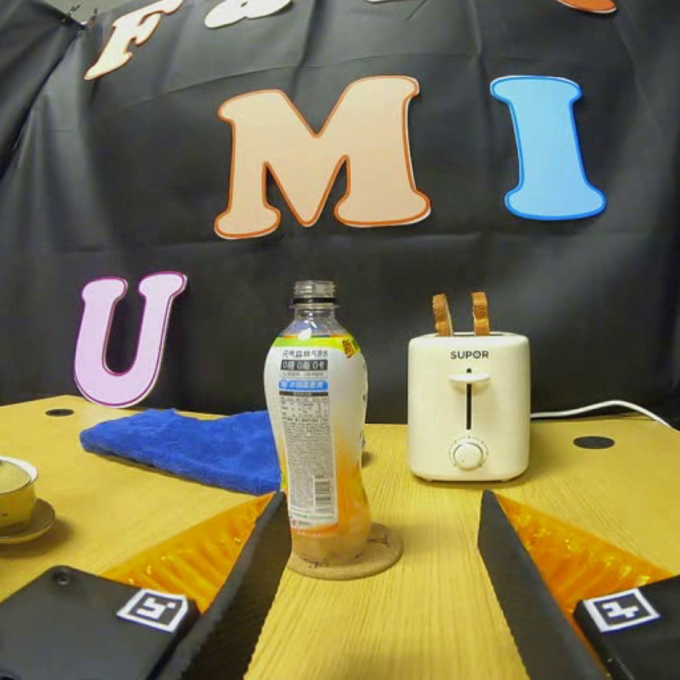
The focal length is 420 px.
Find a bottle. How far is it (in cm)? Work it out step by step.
Position in the image: (314, 364)
Edge pixels: (270, 423), (363, 421)
Apparent size = sqrt((363 - 270)^2 + (423 - 421)^2) = 93 px
Physical size ≈ 5.6 cm
Distance from the camera = focal length * physical size / apparent size = 420 * 5.6 / 93 = 25.3 cm
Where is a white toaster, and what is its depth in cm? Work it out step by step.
Position in the image: (466, 377)
Edge pixels: (408, 407), (529, 407)
Apparent size = 529 - 408 = 121 px
Physical size ≈ 12.1 cm
Distance from the camera = focal length * physical size / apparent size = 420 * 12.1 / 121 = 42.0 cm
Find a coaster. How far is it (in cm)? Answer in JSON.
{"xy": [384, 547], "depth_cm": 27.7}
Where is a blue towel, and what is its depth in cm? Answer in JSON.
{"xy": [213, 450], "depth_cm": 42.4}
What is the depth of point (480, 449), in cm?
38.5
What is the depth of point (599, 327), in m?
0.611
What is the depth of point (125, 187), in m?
0.745
